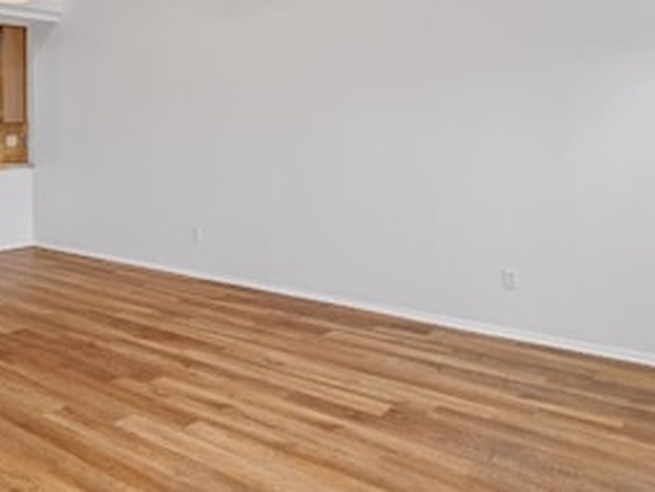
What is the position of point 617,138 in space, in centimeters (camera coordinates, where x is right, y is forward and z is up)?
(151, 426, 62)

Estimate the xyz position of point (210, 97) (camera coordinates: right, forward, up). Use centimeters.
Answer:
(-93, 554, 119)

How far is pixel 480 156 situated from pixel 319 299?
4.93ft

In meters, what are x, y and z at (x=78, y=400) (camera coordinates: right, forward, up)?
(-1.16, 3.28, -0.71)

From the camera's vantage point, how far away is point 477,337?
4.67m

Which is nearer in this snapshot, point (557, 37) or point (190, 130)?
point (557, 37)

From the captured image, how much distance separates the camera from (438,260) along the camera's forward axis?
15.9ft

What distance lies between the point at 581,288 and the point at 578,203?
481mm

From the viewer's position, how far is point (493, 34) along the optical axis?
175 inches

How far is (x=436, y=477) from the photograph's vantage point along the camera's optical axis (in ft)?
9.57

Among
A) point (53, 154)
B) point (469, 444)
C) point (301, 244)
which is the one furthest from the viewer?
point (53, 154)

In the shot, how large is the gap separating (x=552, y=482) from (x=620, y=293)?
173 cm

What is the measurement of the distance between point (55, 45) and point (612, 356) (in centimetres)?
516

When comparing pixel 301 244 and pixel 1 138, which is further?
pixel 1 138

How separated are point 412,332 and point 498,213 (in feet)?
2.90

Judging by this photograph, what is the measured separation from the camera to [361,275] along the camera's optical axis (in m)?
5.12

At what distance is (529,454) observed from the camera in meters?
3.20

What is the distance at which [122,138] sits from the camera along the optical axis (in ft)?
19.9

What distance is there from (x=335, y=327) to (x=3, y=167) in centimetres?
387

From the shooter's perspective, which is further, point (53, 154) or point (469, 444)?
point (53, 154)

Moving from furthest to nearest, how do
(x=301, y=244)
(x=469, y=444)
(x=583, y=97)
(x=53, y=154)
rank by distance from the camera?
(x=53, y=154) > (x=301, y=244) > (x=583, y=97) > (x=469, y=444)

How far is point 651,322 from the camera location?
4373 millimetres

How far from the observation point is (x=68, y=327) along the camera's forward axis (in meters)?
4.32
